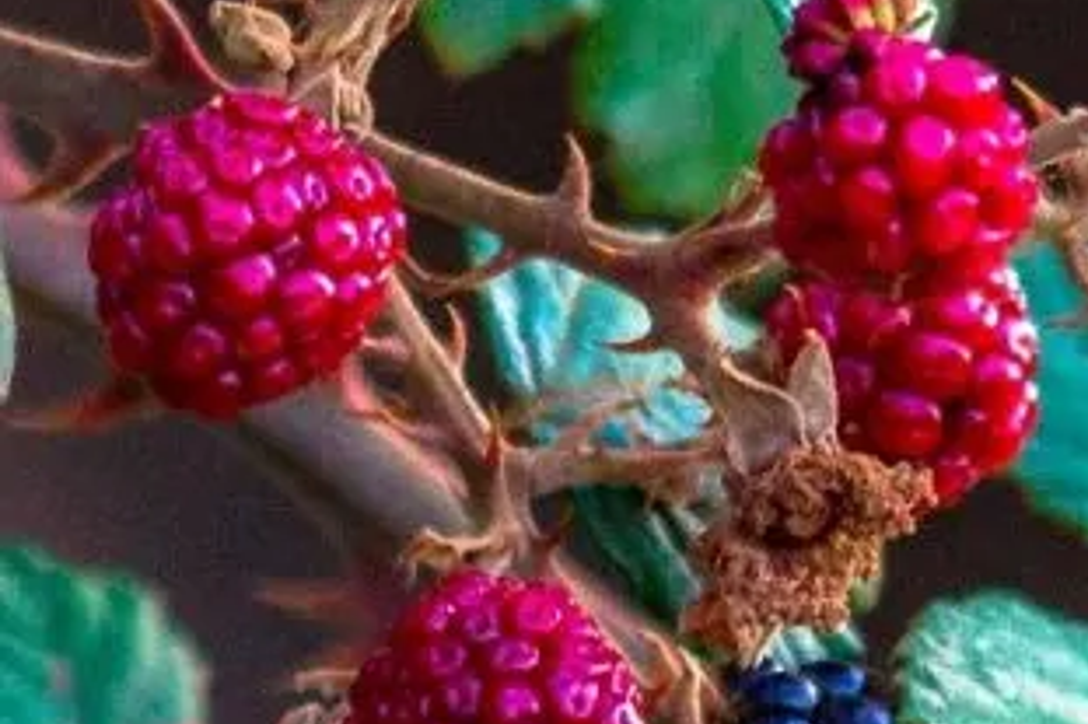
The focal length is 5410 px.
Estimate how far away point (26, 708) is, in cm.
36.3
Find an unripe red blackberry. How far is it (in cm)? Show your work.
Position in the image: (243, 253)
Endpoints: (148, 382), (334, 131)
Span in the image = sqrt((334 - 148)**2 + (382 - 131)**2) = 312 px
Real span ~ 1.6 cm
Depth = focal length * real span / span in the image = 5410 * 1.6 / 312 = 27.7 cm
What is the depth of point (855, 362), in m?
0.270
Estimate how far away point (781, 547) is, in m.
0.267
